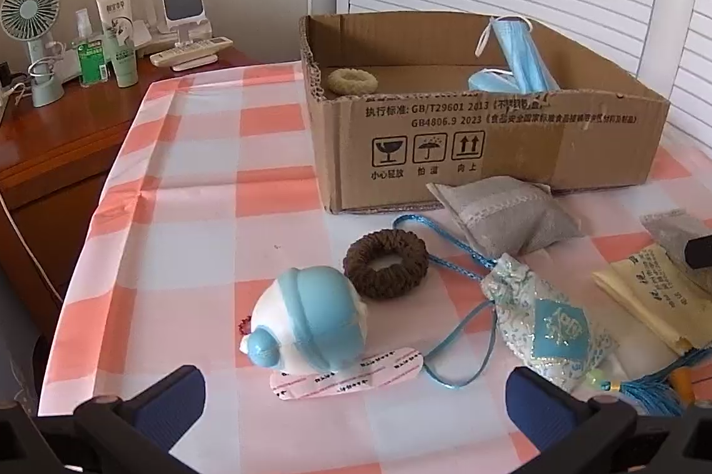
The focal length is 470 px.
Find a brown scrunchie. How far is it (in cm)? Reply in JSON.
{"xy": [390, 281], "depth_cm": 23.3}
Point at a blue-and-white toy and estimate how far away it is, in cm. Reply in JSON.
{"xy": [310, 318], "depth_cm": 17.9}
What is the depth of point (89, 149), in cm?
50.7
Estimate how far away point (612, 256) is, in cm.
26.6
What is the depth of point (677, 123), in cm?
45.9
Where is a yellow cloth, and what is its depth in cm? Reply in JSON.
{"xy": [647, 284], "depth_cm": 23.7}
